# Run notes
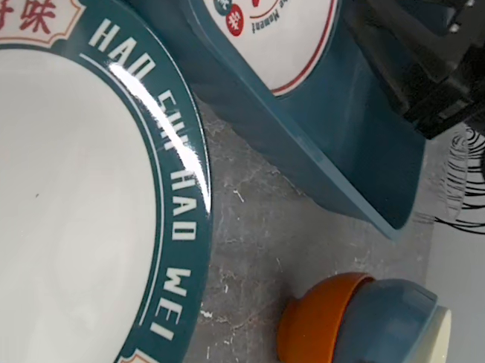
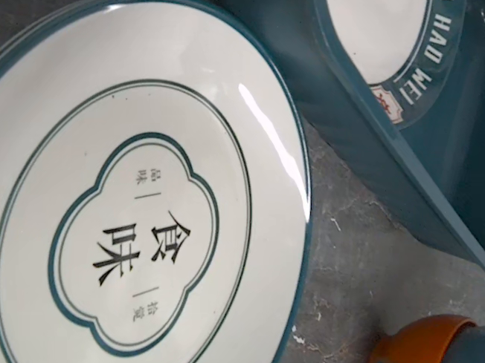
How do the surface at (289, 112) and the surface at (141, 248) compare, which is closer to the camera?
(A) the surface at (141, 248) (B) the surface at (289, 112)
(A)

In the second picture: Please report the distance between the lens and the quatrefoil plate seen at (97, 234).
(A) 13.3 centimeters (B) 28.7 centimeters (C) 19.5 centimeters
(C)

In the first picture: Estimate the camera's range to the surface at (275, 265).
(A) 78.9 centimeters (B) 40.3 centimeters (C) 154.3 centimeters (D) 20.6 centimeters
(B)

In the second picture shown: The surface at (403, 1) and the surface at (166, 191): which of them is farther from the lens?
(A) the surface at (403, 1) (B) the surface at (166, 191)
(A)

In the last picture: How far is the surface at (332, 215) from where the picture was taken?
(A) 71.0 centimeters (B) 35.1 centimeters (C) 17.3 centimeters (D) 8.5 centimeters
(B)

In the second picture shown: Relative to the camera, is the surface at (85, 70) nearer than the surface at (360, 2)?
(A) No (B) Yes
(B)

